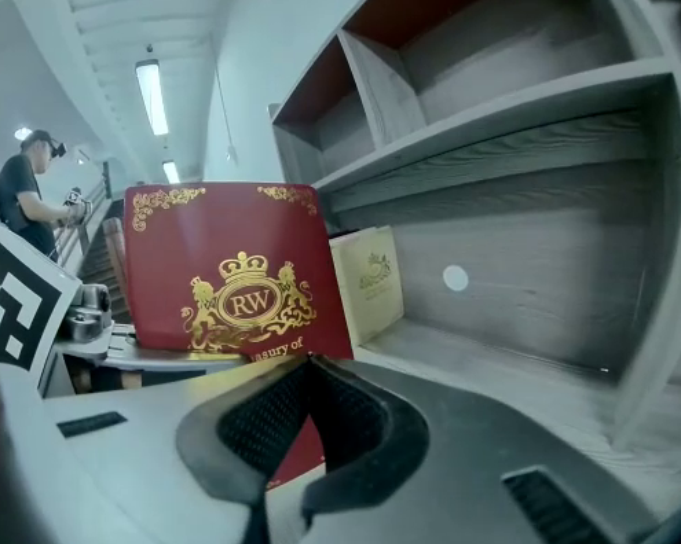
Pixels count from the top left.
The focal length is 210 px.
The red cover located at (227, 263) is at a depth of 14.8 centimeters.
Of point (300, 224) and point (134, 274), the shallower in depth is point (134, 274).
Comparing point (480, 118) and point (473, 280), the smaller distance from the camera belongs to point (480, 118).
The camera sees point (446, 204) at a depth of 33.1 centimeters.
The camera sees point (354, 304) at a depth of 39.8 centimeters.
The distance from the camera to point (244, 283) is 15.4 centimeters.
